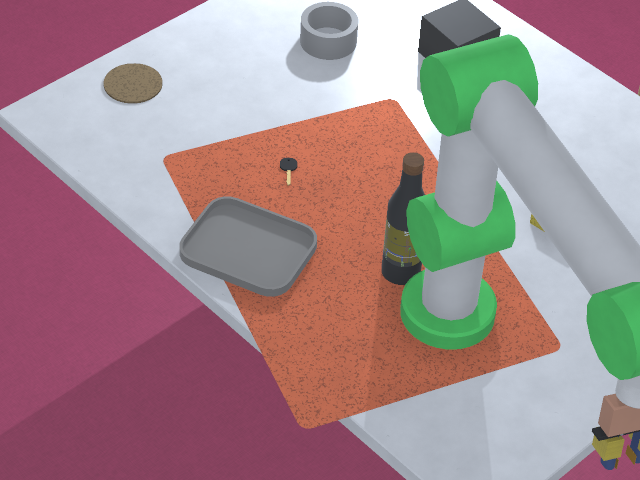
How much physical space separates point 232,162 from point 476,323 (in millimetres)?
512

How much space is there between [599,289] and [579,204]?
109 millimetres

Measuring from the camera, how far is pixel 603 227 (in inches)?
78.64

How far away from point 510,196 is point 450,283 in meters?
0.337

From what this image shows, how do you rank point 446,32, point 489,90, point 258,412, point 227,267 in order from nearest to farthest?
point 489,90 < point 227,267 < point 446,32 < point 258,412

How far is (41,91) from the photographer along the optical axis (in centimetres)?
280.0

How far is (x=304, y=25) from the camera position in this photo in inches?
113.13

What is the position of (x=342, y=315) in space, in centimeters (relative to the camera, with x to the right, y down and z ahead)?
(3.3, 11.1, 248.6)

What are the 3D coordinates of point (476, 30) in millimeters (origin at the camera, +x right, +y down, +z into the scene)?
(263, -352, 2835)

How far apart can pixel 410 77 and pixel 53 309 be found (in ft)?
3.177

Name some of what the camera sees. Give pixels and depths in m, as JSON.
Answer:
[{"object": "key", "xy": [288, 167], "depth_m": 2.694}, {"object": "tray", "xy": [248, 246], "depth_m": 2.570}]

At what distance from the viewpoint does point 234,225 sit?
2600mm

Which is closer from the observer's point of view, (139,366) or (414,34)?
(414,34)

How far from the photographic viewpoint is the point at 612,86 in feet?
9.421

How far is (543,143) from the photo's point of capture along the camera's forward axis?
207.2 cm

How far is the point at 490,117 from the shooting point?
2110 mm

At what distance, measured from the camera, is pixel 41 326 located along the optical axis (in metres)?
3.369

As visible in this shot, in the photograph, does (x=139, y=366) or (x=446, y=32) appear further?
(x=139, y=366)
